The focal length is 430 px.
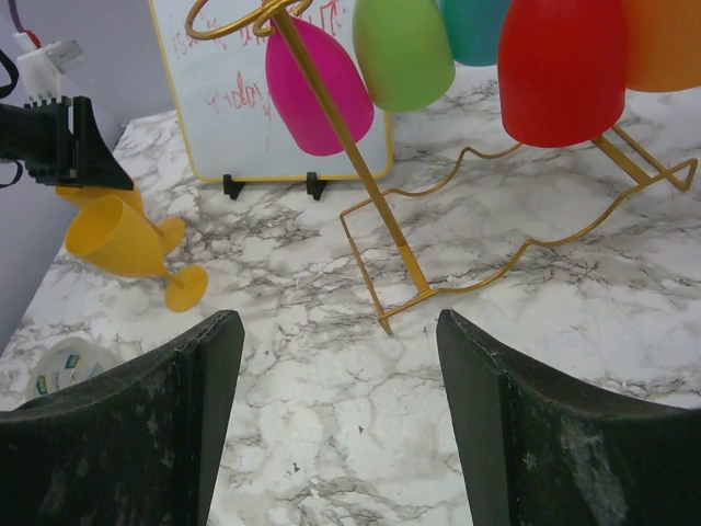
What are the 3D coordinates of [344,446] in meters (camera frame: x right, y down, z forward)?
(-0.010, 0.183, 0.434)

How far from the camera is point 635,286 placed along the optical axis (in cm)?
40.8

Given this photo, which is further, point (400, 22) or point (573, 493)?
point (400, 22)

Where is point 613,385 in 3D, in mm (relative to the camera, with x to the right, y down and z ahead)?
(230, 105, 375)

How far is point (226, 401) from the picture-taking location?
130mm

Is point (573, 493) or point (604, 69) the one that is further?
point (604, 69)

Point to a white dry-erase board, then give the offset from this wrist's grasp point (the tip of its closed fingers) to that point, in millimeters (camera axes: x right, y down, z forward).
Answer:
(236, 99), offset (-161, -256, 455)

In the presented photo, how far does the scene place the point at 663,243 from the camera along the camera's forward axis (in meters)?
0.42

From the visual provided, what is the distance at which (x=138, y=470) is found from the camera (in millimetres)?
79

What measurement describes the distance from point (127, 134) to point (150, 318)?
50.4cm

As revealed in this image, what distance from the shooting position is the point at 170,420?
0.09 metres

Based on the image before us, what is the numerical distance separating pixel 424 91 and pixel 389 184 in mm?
215

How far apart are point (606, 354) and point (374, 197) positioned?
25.7cm

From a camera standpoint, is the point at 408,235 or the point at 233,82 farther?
the point at 233,82

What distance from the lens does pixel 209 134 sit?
0.65 m

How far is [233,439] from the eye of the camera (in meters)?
0.48

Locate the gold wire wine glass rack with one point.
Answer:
[378, 225]

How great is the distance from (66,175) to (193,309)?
0.742 ft

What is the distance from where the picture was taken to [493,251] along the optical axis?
479mm
